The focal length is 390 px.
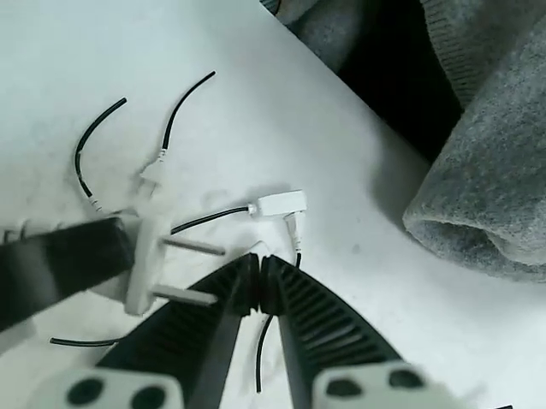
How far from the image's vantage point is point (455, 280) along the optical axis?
1.314 feet

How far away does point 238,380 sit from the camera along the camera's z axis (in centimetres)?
31.6

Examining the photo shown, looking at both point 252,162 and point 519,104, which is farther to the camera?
point 252,162

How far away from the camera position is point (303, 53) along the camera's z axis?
49.6cm

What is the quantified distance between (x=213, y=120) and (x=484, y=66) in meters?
0.26

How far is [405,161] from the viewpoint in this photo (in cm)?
45.2

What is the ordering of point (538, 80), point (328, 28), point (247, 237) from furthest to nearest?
point (328, 28)
point (247, 237)
point (538, 80)

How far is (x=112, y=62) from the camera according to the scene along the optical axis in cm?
42.5

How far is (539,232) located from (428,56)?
0.23 m

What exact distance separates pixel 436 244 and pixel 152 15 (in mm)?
412

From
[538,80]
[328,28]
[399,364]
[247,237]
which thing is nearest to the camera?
[399,364]

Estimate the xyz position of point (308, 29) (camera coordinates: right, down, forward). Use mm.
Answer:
(44, -218, 484)

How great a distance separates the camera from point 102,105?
1.304 feet

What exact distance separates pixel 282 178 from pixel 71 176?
201mm

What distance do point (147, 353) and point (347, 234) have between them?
0.32 m

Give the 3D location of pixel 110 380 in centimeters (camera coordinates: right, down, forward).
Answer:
(-3.1, 3.3, 7.4)

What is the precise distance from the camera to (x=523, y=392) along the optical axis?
14.53 inches

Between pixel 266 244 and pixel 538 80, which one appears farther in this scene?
pixel 266 244

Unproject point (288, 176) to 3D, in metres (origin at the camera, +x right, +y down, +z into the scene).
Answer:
(0.017, -0.029, 0.406)

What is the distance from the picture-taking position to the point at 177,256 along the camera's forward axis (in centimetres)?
34.3

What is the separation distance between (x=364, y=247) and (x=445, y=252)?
0.248 ft

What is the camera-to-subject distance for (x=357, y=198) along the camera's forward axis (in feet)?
1.36

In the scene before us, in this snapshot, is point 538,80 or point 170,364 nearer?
point 170,364
